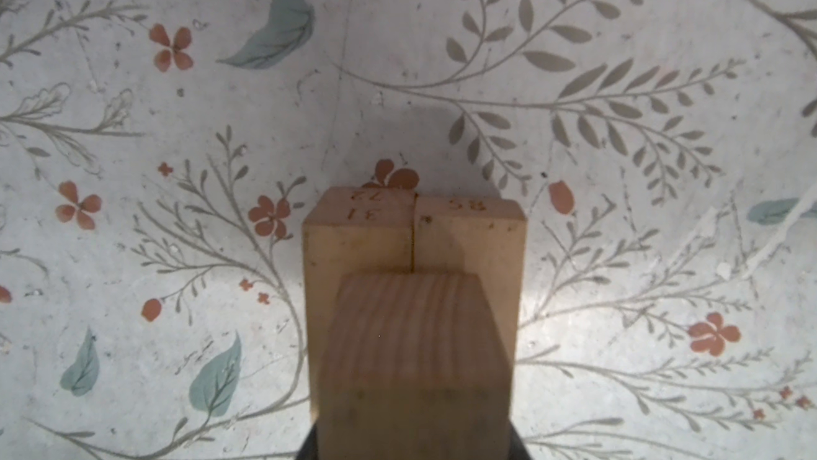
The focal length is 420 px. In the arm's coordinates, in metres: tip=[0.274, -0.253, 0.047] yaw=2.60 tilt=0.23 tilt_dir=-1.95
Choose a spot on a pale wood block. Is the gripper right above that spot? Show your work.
Pale wood block: pixel (415, 380)
Spot straight below the gripper: (406, 428)
Offset right in the picture ≈ 0.002 m
Offset up in the picture ≈ 0.032 m
Picture right, in the arm's axes = (cos(yaw), sin(yaw)) = (cos(2.60), sin(2.60)) = (-0.857, 0.516)
Picture up, in the arm's axes = (-sin(yaw), cos(yaw)) = (-0.516, -0.857)
Move = offset right × picture right + offset up × picture up = 0.002 × (-0.857, 0.516) + 0.032 × (-0.516, -0.857) = (-0.018, -0.026) m
New position = tip + move = (0.274, -0.253) + (-0.018, -0.026) = (0.256, -0.279) m
Length of the move = √((-0.018)² + (-0.026)²) = 0.032 m
Lined up (within 0.02 m)? 0.032 ≥ 0.02, so no
